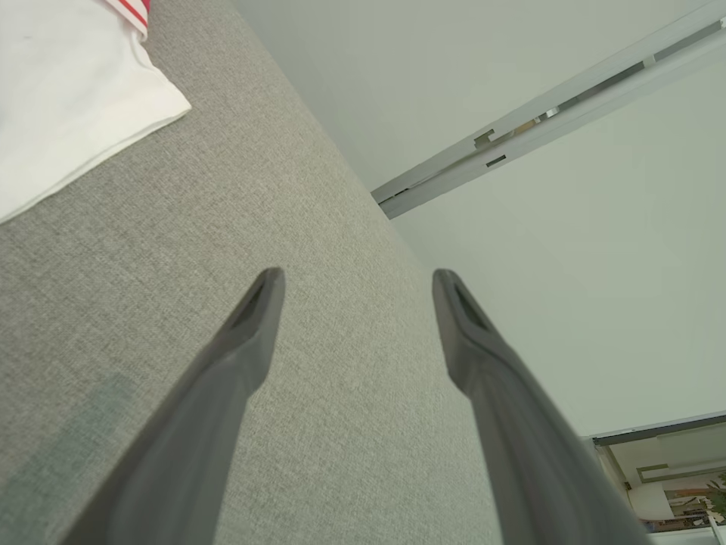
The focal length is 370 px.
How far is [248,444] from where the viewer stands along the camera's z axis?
17.2cm

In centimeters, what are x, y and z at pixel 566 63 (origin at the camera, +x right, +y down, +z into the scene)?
(30.8, -31.7, 55.1)

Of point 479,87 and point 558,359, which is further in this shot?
point 558,359

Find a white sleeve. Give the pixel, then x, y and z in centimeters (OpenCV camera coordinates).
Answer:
(23,99), at (-13.2, -6.7, 13.0)

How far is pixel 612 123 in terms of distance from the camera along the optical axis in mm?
601

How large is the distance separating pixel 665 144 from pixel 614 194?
0.109 metres

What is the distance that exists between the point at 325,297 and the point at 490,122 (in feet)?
1.681

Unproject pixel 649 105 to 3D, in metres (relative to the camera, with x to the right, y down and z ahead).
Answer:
(0.454, -0.264, 0.577)

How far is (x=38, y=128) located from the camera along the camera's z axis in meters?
0.134

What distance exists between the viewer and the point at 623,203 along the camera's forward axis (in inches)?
26.91

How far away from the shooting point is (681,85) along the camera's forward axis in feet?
1.812

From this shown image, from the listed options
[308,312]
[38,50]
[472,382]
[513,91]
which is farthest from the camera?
[513,91]

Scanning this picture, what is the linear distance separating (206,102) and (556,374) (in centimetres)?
106.3

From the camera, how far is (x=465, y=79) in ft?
1.904

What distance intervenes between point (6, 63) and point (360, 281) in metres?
0.239

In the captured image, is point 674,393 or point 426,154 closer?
point 426,154

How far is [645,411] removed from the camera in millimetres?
1050

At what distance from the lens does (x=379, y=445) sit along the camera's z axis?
0.813 ft
